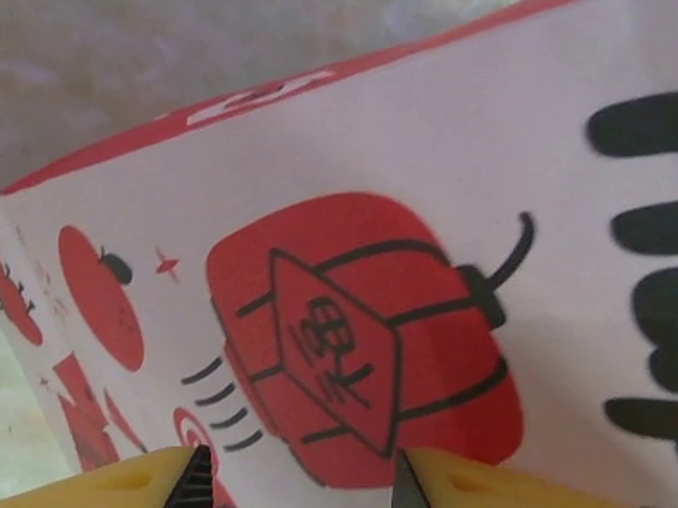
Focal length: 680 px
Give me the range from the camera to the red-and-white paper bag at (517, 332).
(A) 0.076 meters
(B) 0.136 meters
(A) 0.076 meters
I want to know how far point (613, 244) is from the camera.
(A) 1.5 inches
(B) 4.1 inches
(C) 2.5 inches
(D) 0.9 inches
(C) 2.5 inches
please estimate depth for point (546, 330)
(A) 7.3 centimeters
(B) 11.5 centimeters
(A) 7.3 centimeters
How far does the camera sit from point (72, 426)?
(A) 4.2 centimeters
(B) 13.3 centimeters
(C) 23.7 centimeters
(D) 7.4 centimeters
(C) 23.7 centimeters
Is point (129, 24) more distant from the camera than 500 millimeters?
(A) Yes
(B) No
(B) No
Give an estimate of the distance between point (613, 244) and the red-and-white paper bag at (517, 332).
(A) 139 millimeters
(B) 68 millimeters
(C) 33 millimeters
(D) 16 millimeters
(D) 16 millimeters
